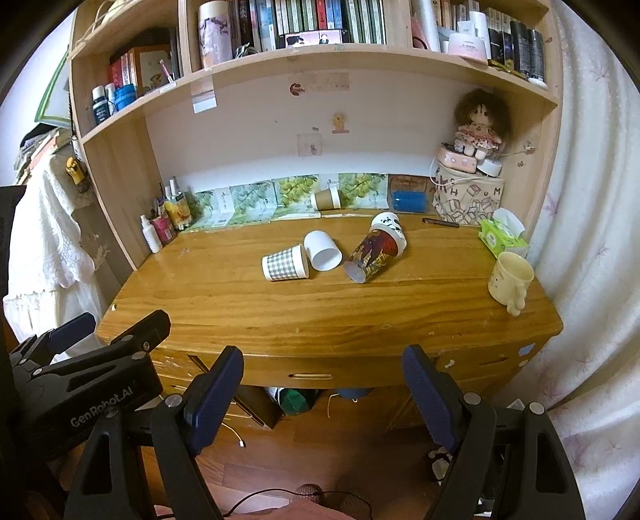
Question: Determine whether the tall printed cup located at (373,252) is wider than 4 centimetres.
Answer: yes

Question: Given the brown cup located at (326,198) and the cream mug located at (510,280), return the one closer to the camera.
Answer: The cream mug is the nearer one.

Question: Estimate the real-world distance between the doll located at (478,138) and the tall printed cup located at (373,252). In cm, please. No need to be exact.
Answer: Looks like 47 centimetres.

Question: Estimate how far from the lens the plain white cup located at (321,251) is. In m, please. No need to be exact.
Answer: It's 0.50 metres away.

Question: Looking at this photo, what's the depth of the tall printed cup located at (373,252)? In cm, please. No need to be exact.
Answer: 47 centimetres from the camera.

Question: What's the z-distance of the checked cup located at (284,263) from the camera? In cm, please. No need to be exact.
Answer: I'd estimate 48 centimetres.

